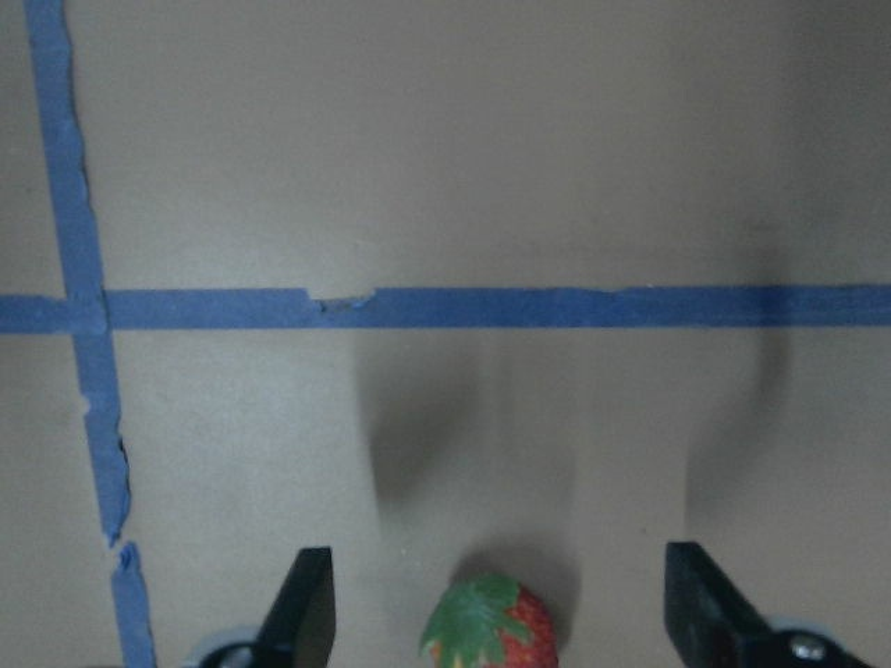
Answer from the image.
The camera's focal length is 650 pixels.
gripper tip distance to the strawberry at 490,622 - 1.3 centimetres.
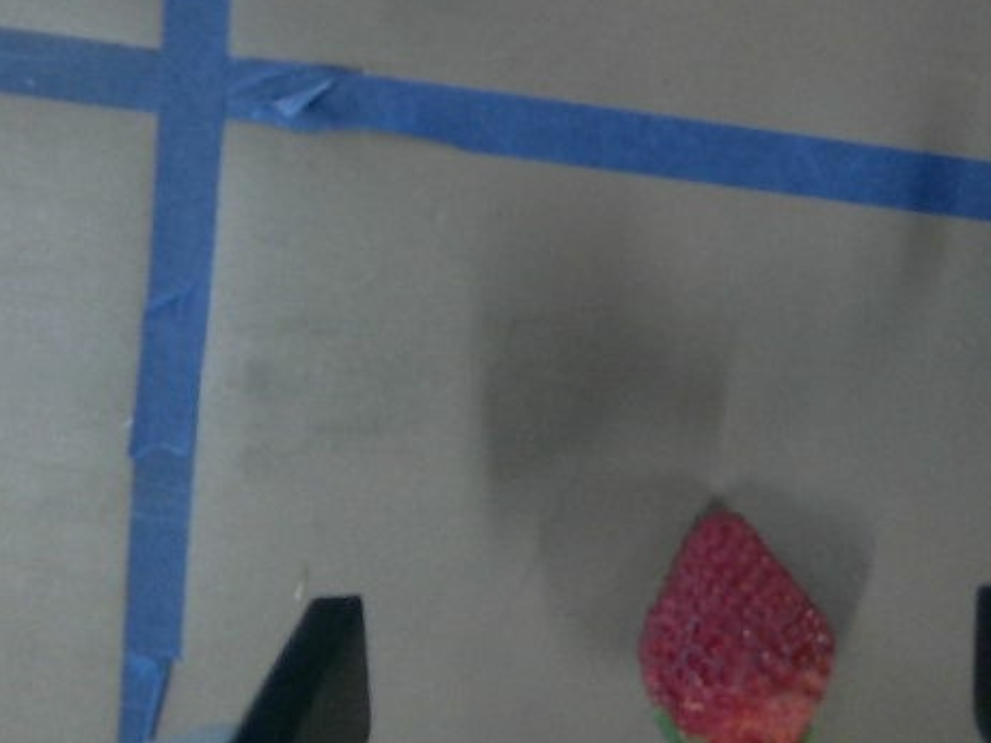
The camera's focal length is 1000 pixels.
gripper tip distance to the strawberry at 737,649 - 1.3 centimetres.
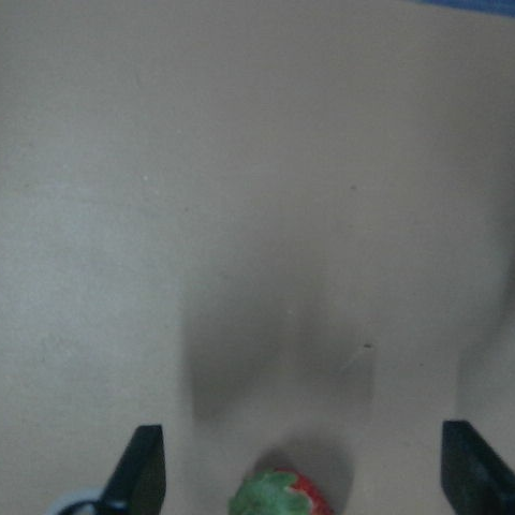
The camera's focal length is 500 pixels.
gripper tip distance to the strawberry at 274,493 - 1.9 centimetres.
